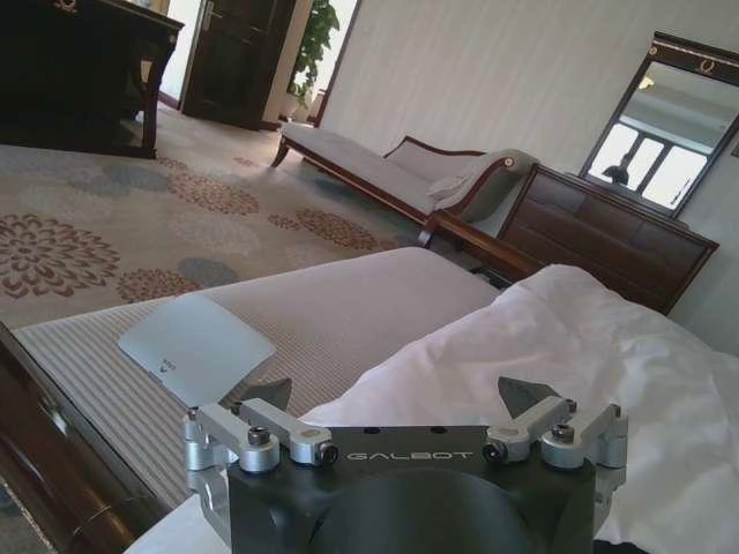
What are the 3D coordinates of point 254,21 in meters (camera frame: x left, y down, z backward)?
(1.059, -2.366, -4.081)

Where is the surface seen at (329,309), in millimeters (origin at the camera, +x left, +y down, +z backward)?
(95, 59, -1026)

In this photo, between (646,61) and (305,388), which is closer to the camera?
(305,388)

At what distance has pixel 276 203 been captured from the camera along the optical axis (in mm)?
2926

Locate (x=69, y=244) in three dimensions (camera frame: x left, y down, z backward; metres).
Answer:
(1.088, -0.142, -1.628)

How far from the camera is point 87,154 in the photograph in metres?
2.407

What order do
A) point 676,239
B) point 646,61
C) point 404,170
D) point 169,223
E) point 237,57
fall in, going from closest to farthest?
1. point 169,223
2. point 676,239
3. point 646,61
4. point 404,170
5. point 237,57

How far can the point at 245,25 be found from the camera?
13.263 ft

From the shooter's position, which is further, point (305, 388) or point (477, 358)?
point (305, 388)

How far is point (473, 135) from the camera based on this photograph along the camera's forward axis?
360.9 centimetres

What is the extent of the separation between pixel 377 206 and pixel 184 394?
3372 mm

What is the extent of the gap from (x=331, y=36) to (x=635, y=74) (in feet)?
10.745

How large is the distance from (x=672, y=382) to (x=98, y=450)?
3.270 feet

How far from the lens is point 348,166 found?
337.0 cm

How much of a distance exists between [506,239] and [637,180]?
3.205ft

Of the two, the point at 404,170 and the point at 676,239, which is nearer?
the point at 676,239

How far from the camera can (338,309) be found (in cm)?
104.3

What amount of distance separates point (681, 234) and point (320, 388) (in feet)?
8.862

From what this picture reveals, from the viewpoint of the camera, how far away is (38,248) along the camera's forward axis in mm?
1533

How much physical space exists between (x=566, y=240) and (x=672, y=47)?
136.2cm

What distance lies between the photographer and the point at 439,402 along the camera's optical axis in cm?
49.9

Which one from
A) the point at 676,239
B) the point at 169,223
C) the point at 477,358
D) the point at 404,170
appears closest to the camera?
the point at 477,358

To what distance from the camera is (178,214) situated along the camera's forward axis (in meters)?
2.217
